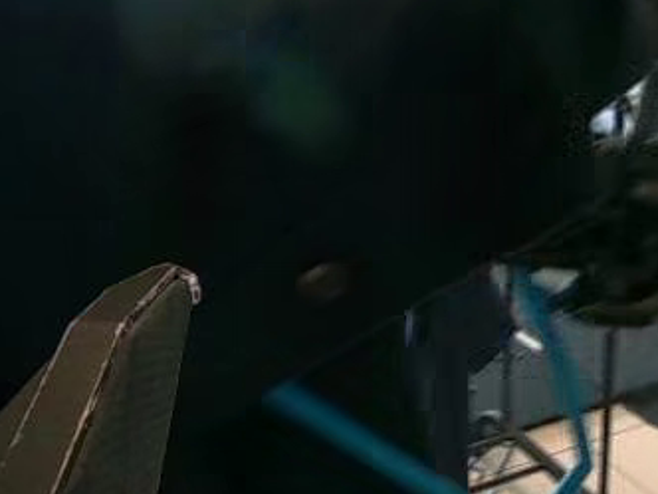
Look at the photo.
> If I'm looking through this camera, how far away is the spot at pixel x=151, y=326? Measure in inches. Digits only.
3.6
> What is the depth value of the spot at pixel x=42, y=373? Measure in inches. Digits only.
3.2
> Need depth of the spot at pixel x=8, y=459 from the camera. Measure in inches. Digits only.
2.8
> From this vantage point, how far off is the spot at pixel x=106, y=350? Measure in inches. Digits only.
3.3
